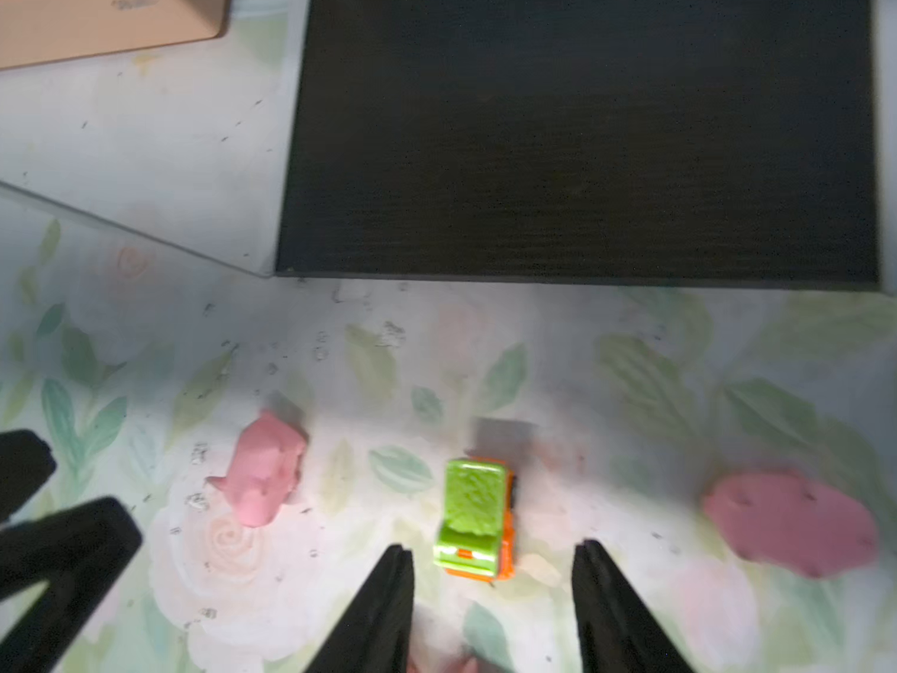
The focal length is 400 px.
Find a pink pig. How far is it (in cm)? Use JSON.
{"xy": [261, 479], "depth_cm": 18.7}
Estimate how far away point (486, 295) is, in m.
0.20
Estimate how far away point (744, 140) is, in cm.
17.1
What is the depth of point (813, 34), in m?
0.17
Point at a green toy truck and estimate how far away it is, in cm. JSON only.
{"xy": [474, 538], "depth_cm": 16.1}
